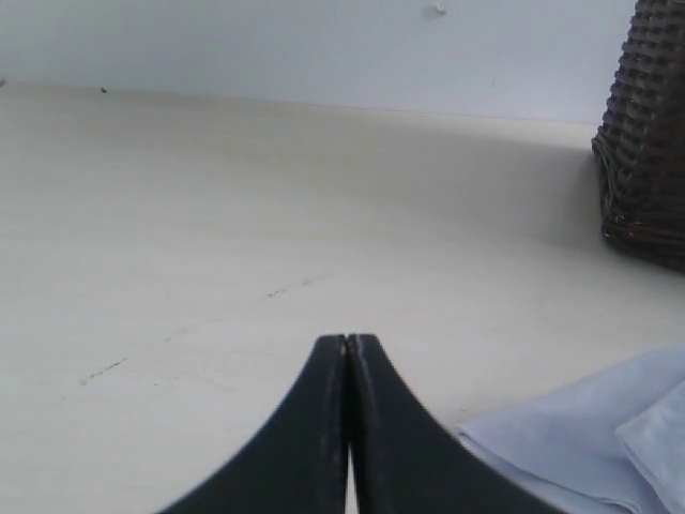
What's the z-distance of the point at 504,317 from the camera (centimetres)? Close to 36.7 cm.
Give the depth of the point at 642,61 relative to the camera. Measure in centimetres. I'd estimate 46.0 cm.
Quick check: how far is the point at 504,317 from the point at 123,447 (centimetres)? Best guess: 24.9 cm.
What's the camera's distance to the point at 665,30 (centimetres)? The point at 665,30 sits about 41.6 cm away.
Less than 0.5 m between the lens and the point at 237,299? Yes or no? yes
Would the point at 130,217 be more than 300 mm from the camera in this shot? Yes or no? yes
